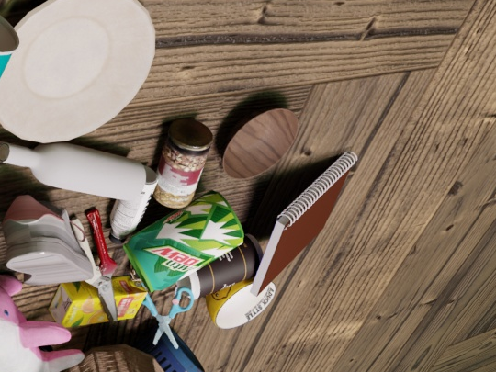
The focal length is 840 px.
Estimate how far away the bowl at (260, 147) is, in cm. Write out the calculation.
Edge pixels: (289, 109), (231, 177)
True size across the line of sight ~ 11.9 cm
Size in pixels = sqrt((289 - 231)**2 + (177 - 109)**2) = 89 px
Distance from the camera = focal length * true size / size in pixels = 840 * 11.9 / 89 = 112.3 cm
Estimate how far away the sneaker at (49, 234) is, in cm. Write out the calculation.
Edge pixels: (6, 263), (95, 263)
True size across the line of sight ~ 10.8 cm
Size in pixels = 95 - 6 = 89 px
Distance from the camera = focal length * true size / size in pixels = 840 * 10.8 / 89 = 101.9 cm
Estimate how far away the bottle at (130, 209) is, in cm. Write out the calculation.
Edge pixels: (147, 166), (114, 239)
True size across the line of sight ~ 10.4 cm
Size in pixels = sqrt((147 - 114)**2 + (239 - 166)**2) = 80 px
Distance from the camera = focal length * true size / size in pixels = 840 * 10.4 / 80 = 109.2 cm
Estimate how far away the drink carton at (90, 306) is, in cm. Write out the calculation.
Edge pixels: (48, 307), (146, 294)
True size across the line of sight ~ 14.3 cm
Size in pixels = sqrt((146 - 48)**2 + (307 - 294)**2) = 99 px
Distance from the camera = focal length * true size / size in pixels = 840 * 14.3 / 99 = 121.3 cm
